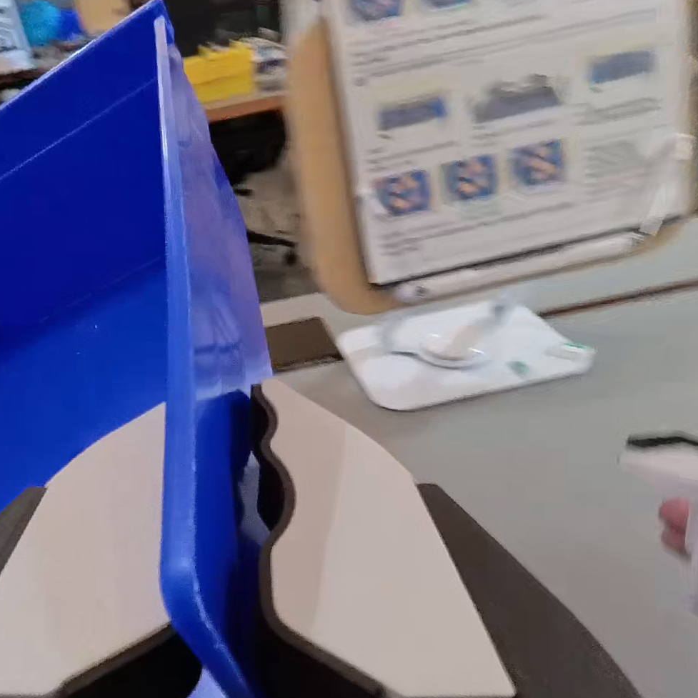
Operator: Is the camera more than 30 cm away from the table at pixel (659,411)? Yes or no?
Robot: yes
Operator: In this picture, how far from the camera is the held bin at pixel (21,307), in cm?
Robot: It's about 31.5 cm away.
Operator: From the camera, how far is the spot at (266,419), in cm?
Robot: About 11.0 cm.
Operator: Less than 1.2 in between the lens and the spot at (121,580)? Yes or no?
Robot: no
